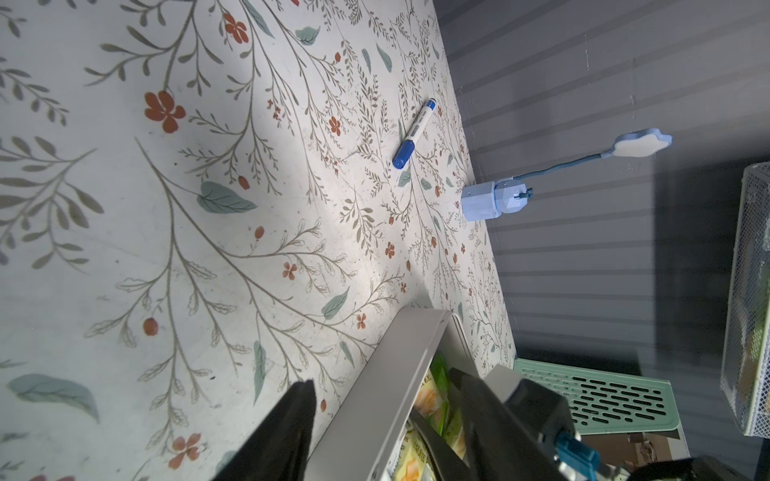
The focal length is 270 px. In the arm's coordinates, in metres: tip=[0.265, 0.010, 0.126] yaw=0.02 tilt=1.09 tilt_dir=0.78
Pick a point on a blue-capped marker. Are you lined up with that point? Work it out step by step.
Blue-capped marker: pixel (415, 132)
Where the gripper would land, going straight down: (232, 354)
Offset right in the image ≈ 0.185 m
Offset up in the image ≈ 0.213 m
Image right, in the arm's axes = (cos(yaw), sin(yaw)) = (cos(0.02), sin(0.02)) = (1.000, 0.020)
Image up, in the arm's axes = (-sin(yaw), cos(yaw)) = (-0.020, 1.000)
Move = offset right * image right + offset up * image up = 0.185 * (1.000, 0.020) + 0.213 * (-0.020, 1.000) = (0.181, 0.217) m
New position = tip + move = (0.265, 0.010) + (0.181, 0.217) = (0.446, 0.227) m
Distance to move = sqrt(0.181^2 + 0.217^2) = 0.283 m
Lined up (within 0.02 m)? 0.283 >= 0.02, so no
